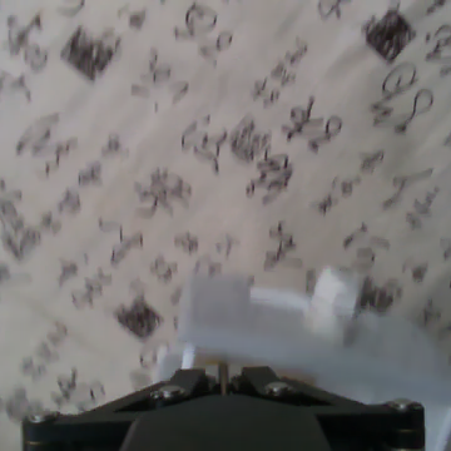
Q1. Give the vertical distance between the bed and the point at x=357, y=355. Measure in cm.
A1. 16.4

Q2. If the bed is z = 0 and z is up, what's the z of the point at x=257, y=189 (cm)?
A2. 0.0

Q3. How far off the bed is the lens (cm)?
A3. 44.0

